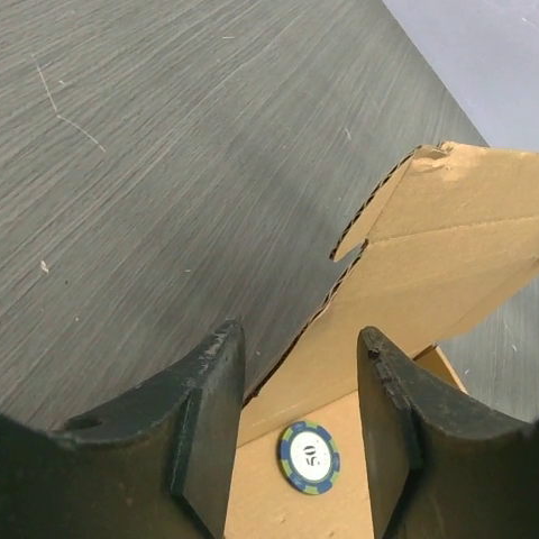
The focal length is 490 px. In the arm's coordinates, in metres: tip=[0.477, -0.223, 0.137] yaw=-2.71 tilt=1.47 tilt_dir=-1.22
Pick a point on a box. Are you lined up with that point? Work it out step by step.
Box: at (459, 224)
Going straight down, the gripper lands at: (139, 415)
Gap right in the picture ~ 0.045 m
Gap up in the picture ~ 0.043 m
Picture right, in the arm's axes = (cos(yaw), sin(yaw)) = (cos(-2.71), sin(-2.71)) = (-0.908, -0.418)
Picture up, in the arm's axes = (-sin(yaw), cos(yaw)) = (0.418, -0.908)
Move = gap right * picture right + gap up * picture up = 0.045 * (-0.908, -0.418) + 0.043 * (0.418, -0.908) = (-0.023, -0.058) m
New position = tip + move = (0.477, -0.223) + (-0.023, -0.058) = (0.454, -0.281) m
Distance to move = sqrt((-0.023)**2 + (-0.058)**2) = 0.062 m
Lined up (within 0.02 m)? 0.062 >= 0.02, so no
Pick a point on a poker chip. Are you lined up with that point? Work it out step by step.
Poker chip: at (308, 451)
Going straight down, the gripper lands at: (139, 415)
Gap right in the picture ~ 0.100 m
Gap up in the picture ~ -0.002 m
Picture right, in the arm's axes = (cos(yaw), sin(yaw)) = (cos(-2.71), sin(-2.71)) = (-0.908, -0.418)
Picture up, in the arm's axes = (-sin(yaw), cos(yaw)) = (0.418, -0.908)
Move = gap right * picture right + gap up * picture up = 0.100 * (-0.908, -0.418) + (-0.002) * (0.418, -0.908) = (-0.092, -0.040) m
New position = tip + move = (0.477, -0.223) + (-0.092, -0.040) = (0.385, -0.263) m
Distance to move = sqrt((-0.092)**2 + (-0.040)**2) = 0.100 m
Lined up (within 0.02 m)? 0.100 >= 0.02, so no
